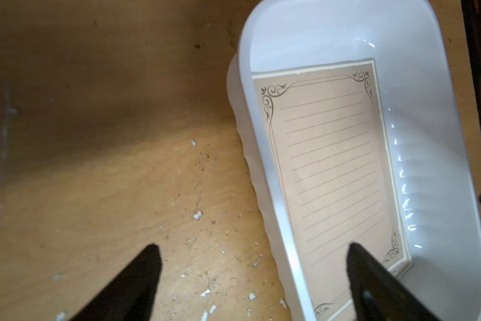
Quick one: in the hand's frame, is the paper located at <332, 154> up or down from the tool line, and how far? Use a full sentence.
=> For the arm to point straight at the paper located at <332, 154>, its up/down shift in gripper coordinates is 49 millimeters down.
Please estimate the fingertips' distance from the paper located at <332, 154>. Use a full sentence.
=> The separation between the fingertips and the paper located at <332, 154> measures 180 millimeters.
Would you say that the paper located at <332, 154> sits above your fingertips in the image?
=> Yes.
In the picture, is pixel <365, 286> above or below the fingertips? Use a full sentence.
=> In the picture, pixel <365, 286> is below the fingertips.
